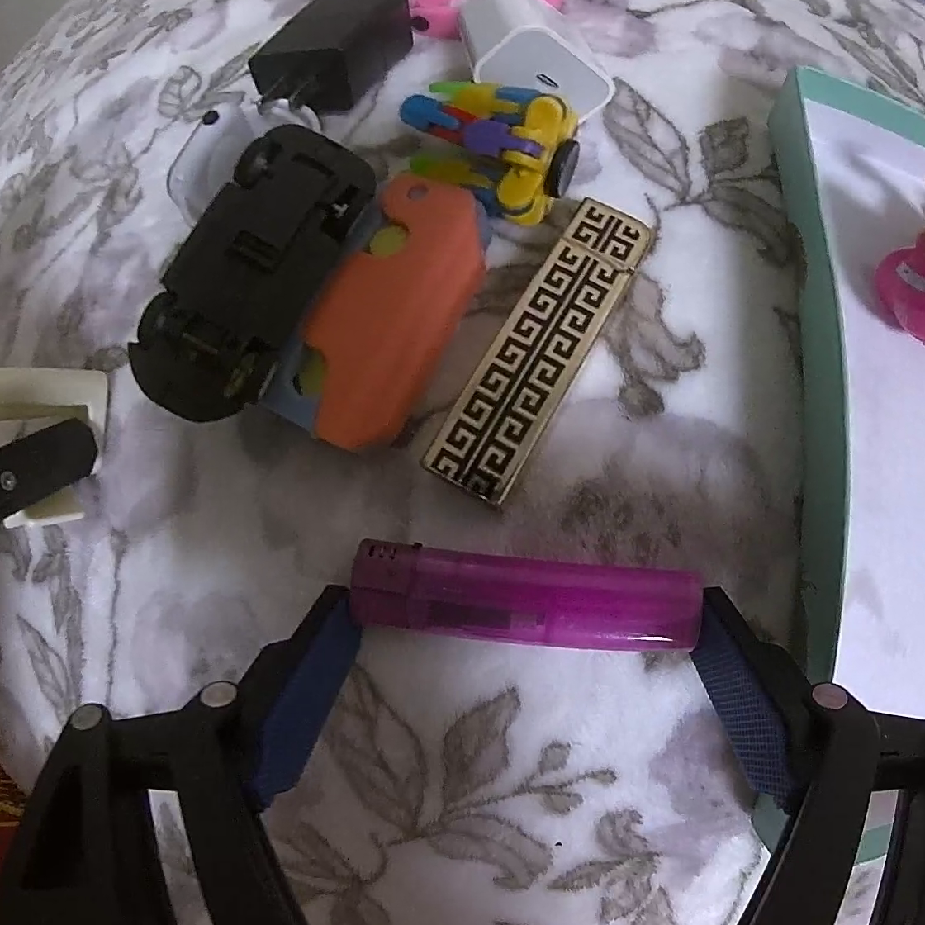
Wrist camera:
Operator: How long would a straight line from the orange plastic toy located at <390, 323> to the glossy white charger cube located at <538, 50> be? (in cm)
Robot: Roughly 8.6 cm.
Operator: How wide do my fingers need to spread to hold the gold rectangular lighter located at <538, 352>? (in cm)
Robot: About 2.0 cm.
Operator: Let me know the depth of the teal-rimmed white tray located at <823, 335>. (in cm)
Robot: The depth is 10.4 cm.
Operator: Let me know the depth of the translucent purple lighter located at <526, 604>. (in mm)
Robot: Around 103 mm.
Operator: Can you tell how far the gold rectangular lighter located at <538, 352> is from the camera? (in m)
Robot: Close to 0.111 m.
